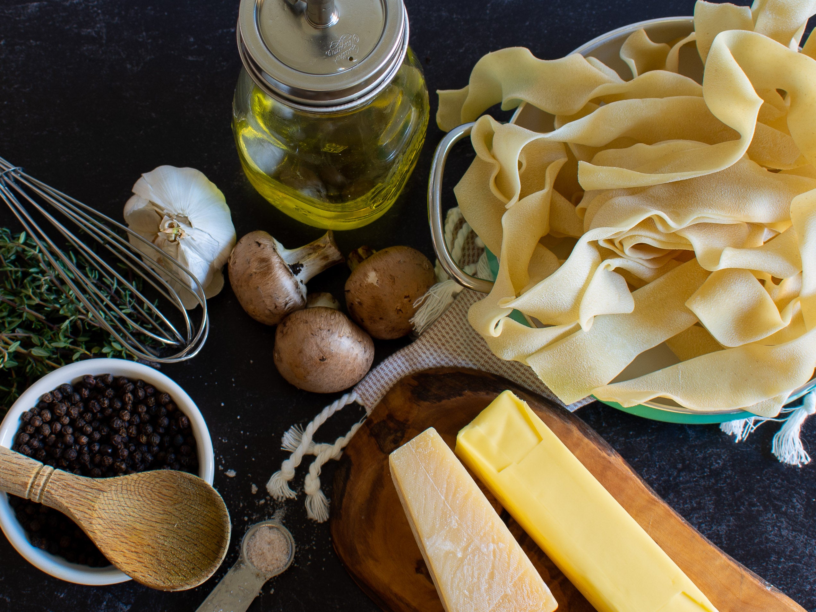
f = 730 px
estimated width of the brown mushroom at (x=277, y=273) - 40 millimeters
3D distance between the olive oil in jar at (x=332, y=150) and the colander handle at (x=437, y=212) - 50 millimeters
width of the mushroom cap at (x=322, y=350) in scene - 45 millimeters
